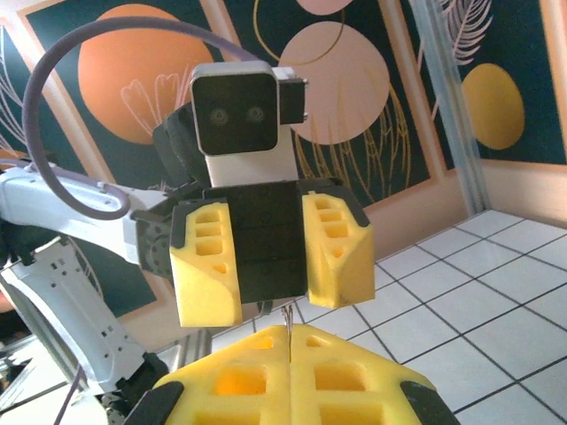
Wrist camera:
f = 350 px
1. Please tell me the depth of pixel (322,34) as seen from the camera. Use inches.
28.8in
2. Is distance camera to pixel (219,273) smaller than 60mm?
no
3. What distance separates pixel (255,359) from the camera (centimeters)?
7.2cm
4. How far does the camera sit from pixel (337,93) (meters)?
0.763m
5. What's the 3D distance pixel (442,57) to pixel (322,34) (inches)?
10.5in
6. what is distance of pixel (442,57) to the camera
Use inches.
29.7in
